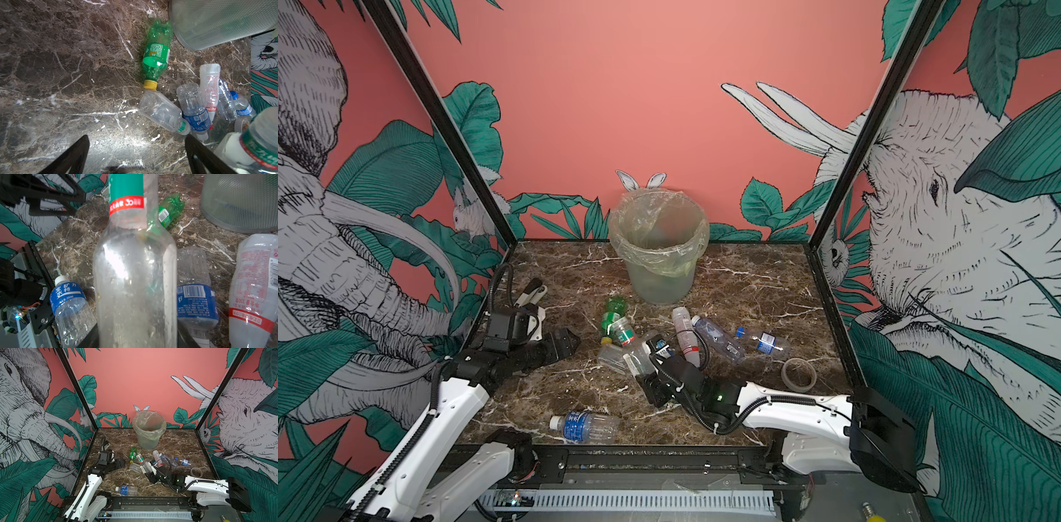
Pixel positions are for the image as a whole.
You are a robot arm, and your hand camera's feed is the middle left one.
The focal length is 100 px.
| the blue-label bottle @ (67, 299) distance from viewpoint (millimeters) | 203 |
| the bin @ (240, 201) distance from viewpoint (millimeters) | 191 |
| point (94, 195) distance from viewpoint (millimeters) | 491 |
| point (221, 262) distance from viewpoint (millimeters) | 220 |
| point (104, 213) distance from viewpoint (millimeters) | 407 |
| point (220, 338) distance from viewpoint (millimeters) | 167 |
